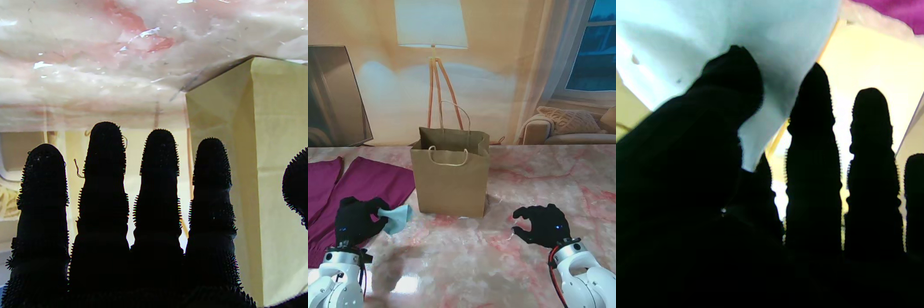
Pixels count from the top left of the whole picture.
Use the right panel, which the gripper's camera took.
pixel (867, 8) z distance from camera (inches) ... 16
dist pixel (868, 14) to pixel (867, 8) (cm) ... 2
